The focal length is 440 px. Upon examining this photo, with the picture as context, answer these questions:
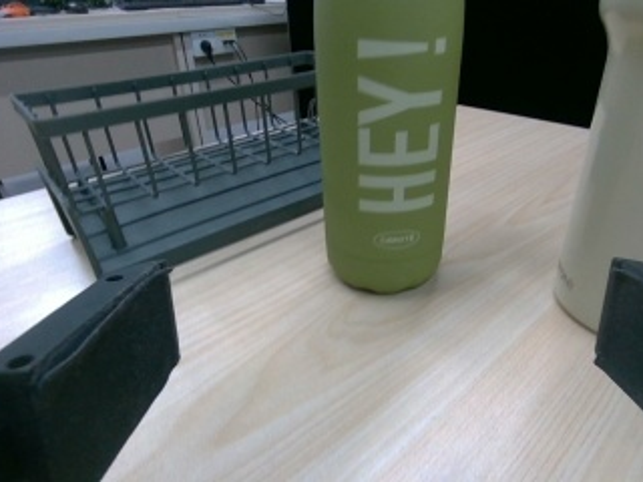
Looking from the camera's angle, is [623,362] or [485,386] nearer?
[623,362]

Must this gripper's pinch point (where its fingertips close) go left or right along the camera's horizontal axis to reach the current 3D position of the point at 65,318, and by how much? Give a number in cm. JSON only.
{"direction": "left", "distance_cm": 5.8}

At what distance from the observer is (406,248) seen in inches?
9.01

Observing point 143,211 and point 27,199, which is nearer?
point 143,211

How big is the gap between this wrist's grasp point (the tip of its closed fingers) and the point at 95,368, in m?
0.069

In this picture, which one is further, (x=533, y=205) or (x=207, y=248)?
(x=533, y=205)

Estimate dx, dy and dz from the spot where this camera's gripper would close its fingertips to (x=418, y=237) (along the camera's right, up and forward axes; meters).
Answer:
(0.034, 0.009, 0.115)

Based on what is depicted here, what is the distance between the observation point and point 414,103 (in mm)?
190

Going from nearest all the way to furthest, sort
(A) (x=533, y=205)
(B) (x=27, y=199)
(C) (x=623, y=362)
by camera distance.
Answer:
(C) (x=623, y=362), (A) (x=533, y=205), (B) (x=27, y=199)

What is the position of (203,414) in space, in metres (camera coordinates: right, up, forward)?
(-0.049, -0.073, 0.187)

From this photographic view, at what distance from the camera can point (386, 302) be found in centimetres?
24.3

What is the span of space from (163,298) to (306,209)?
0.834 feet

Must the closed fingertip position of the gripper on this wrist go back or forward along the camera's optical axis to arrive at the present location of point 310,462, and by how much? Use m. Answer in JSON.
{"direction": "forward", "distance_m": 0.050}

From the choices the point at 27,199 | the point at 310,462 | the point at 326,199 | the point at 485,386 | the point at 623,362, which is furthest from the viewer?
the point at 27,199

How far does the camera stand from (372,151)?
20.3cm

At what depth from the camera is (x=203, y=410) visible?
0.188m

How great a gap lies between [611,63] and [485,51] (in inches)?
32.62

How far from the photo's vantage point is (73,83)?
4.597 ft

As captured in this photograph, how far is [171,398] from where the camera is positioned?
0.640ft

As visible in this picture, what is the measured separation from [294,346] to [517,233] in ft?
0.591

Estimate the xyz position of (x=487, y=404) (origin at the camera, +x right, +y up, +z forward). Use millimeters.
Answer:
(70, -69, 178)

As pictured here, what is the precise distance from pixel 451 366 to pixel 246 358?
9.7 cm

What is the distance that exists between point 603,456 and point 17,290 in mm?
321

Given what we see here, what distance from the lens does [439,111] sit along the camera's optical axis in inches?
7.71

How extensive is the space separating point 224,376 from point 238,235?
0.413 feet

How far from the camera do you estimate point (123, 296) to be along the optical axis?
0.264 feet

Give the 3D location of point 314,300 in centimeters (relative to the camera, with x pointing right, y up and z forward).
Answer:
(-0.4, -3.4, 24.9)
